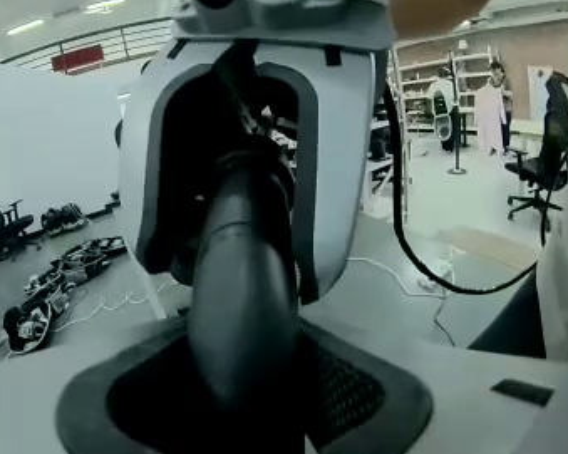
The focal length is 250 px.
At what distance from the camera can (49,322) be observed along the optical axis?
3.942 ft

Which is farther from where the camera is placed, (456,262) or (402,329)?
(456,262)

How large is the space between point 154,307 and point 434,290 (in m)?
1.55

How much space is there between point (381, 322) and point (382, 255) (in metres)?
0.57

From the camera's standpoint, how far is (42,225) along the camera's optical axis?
2822 millimetres

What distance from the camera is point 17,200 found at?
8.614 feet

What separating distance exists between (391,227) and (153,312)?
5.994 feet

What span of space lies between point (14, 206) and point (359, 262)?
450.3cm

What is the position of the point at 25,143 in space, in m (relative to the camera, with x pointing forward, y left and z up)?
(2.501, 3.863, 1.173)

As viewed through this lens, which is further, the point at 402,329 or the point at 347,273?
the point at 347,273

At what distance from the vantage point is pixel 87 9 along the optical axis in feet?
14.14

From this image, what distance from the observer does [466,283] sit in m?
1.31

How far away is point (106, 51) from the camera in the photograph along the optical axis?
12.965ft

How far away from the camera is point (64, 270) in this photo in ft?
5.71

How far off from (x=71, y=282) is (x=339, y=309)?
2.12 m

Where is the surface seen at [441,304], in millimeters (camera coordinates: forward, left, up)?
(1239, -814, -407)

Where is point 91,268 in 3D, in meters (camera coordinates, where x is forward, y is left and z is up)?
(1.852, 1.669, -0.422)

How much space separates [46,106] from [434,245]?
506.5 centimetres

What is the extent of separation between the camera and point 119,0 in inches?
185.32

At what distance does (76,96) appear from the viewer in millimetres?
2810

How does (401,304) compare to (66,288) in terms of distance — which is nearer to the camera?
(401,304)
